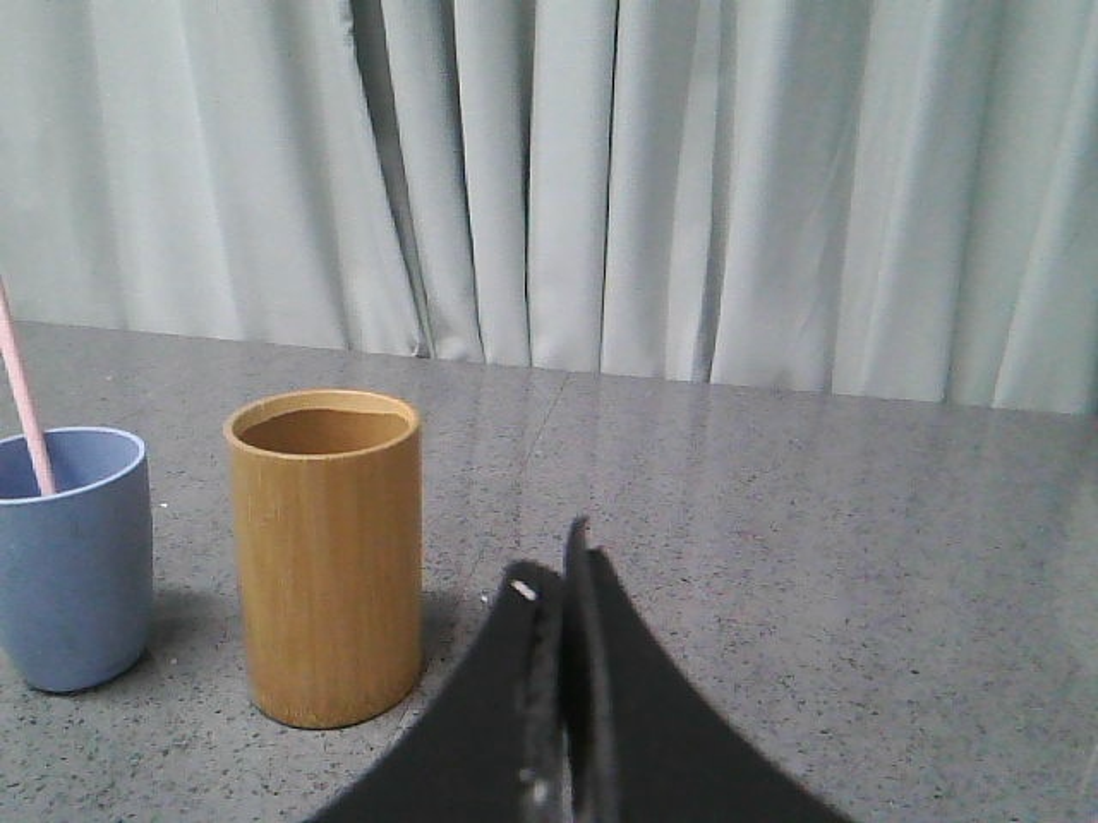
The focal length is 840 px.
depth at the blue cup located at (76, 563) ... 36.2 cm
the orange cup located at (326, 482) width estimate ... 7.8 cm
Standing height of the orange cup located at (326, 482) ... 12.8 cm
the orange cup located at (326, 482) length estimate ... 15.1 cm
